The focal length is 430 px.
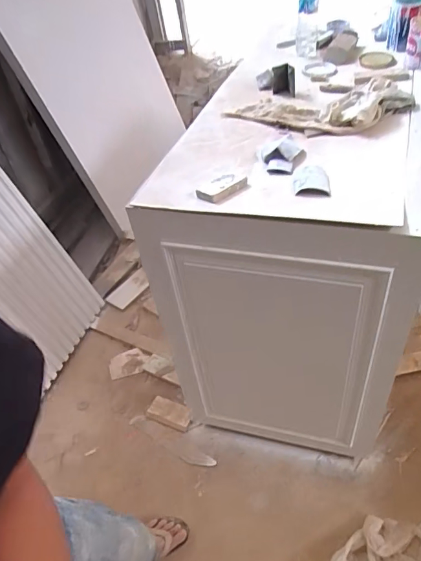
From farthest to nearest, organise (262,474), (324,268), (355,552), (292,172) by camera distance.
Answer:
1. (262,474)
2. (355,552)
3. (292,172)
4. (324,268)

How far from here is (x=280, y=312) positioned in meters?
0.998

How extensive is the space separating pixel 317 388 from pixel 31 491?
3.103ft

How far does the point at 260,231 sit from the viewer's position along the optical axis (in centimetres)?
84.5

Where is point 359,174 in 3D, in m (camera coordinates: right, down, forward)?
(0.313, -0.216, 0.918)

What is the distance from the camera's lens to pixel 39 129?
253.3 centimetres

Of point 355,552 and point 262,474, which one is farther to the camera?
point 262,474

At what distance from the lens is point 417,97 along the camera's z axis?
1.136 metres

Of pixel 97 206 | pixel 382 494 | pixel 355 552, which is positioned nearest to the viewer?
pixel 355 552

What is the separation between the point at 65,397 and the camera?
176.3 cm

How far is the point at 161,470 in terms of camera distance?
1419 millimetres

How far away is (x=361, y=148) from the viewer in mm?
1014

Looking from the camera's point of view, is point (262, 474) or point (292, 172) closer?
point (292, 172)

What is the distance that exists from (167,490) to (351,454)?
0.613 m

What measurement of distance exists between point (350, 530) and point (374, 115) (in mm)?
1097

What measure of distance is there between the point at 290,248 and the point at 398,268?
0.673ft

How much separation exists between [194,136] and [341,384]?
72.6cm

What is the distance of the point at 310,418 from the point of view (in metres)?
1.216

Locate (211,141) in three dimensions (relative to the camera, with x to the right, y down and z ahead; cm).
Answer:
(0.7, -33.0, 110.6)

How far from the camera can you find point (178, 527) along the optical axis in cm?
120.3

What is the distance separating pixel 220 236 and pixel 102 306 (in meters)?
1.383

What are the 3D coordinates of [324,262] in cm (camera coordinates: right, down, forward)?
(22.4, -3.3, 84.1)

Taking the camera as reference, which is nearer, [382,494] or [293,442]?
[382,494]
